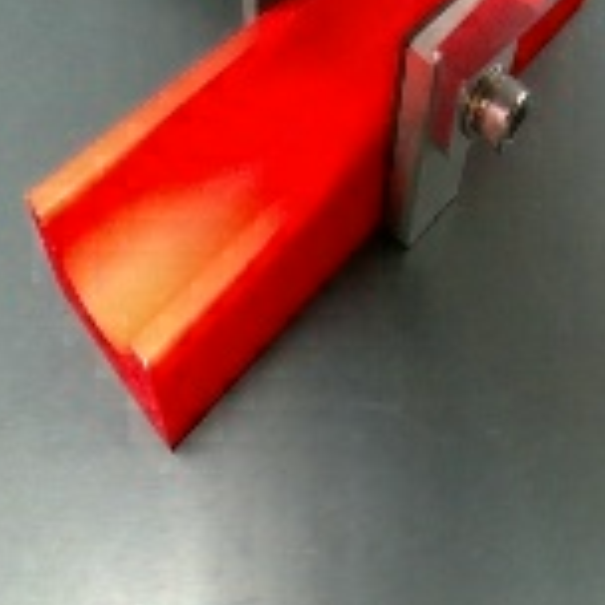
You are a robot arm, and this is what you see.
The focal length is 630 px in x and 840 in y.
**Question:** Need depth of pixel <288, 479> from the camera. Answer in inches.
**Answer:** 4.5 inches.

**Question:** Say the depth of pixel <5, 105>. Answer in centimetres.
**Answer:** 15.4 centimetres.

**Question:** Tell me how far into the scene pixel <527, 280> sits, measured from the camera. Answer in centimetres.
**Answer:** 13.4 centimetres.

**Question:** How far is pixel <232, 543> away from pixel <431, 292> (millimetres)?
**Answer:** 56 millimetres.

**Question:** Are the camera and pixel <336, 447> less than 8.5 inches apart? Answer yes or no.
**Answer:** Yes.

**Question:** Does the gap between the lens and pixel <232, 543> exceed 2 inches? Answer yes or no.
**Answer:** Yes.

